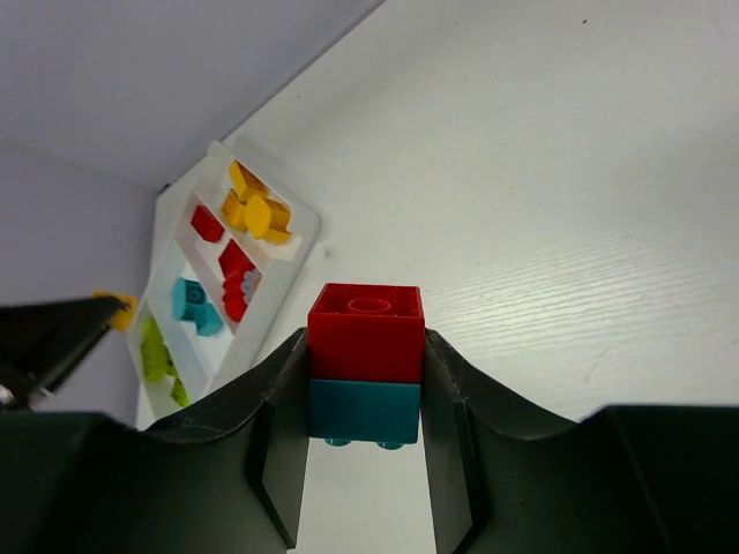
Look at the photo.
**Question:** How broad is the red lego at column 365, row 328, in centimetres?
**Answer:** Just about 3 cm.

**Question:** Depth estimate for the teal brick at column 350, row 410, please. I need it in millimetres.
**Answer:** Looks like 130 mm.

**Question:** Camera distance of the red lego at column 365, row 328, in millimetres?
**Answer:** About 125 mm from the camera.

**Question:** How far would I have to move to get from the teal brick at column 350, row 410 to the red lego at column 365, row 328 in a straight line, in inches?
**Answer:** They're about 1 in apart.

